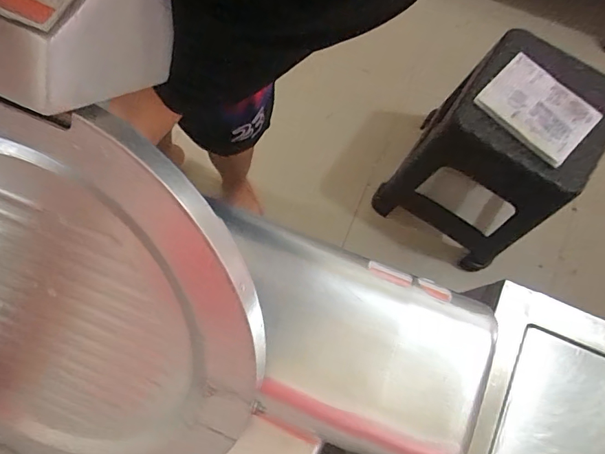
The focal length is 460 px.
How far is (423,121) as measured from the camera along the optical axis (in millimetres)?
1486

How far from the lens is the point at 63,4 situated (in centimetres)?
19.1

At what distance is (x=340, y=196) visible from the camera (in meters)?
1.45

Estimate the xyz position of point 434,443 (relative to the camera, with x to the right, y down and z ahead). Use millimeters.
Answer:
(101, 166, 355)

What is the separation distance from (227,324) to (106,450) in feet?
0.65

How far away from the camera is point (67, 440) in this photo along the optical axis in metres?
0.37

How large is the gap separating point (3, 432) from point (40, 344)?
0.404 ft

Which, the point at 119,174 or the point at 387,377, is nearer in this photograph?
the point at 119,174

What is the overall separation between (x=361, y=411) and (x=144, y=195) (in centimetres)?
24.6

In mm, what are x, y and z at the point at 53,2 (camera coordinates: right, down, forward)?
(-106, -96, 191)

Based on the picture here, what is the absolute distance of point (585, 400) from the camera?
1.895 ft

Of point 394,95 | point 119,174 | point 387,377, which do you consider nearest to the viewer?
point 119,174

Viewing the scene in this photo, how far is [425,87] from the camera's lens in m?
1.45

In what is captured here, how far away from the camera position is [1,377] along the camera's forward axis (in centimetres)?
36.4

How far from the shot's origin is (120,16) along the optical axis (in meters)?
0.22

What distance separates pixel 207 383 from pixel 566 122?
0.94m

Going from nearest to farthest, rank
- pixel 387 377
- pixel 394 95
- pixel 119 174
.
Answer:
pixel 119 174, pixel 387 377, pixel 394 95

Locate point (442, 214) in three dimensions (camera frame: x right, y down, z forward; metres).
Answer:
(0.430, -0.039, 1.424)

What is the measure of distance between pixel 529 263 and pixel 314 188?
74.5cm

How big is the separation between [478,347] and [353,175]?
3.645 ft

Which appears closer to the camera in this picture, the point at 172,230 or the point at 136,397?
the point at 172,230

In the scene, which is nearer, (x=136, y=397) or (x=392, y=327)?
(x=136, y=397)

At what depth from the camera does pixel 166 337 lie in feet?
0.96
